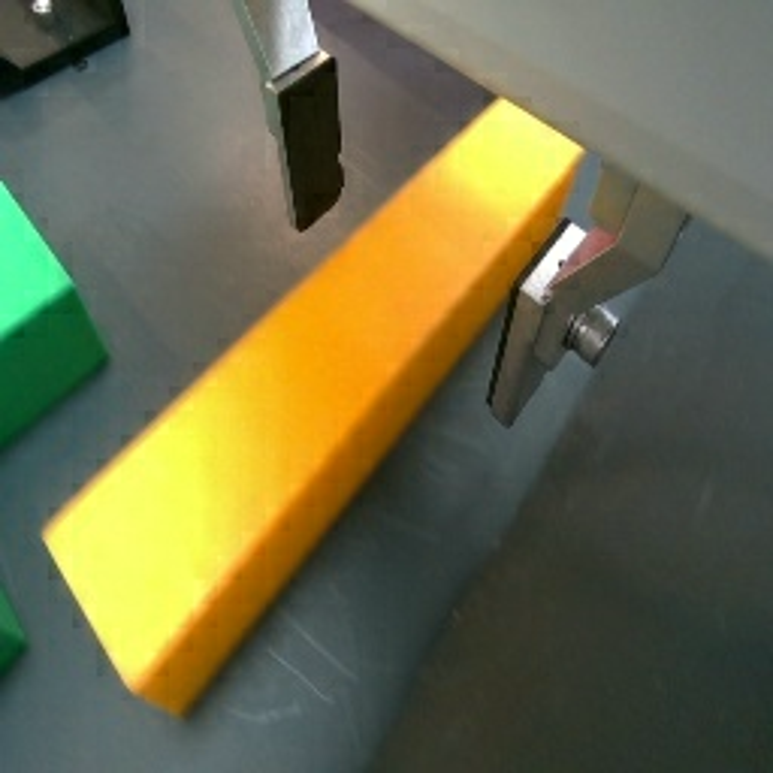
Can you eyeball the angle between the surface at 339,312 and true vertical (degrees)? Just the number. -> 90
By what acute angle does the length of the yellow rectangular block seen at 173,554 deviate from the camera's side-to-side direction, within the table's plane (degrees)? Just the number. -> 48
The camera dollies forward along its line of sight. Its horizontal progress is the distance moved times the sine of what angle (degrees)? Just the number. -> 33
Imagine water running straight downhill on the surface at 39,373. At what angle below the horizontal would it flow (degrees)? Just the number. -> 89
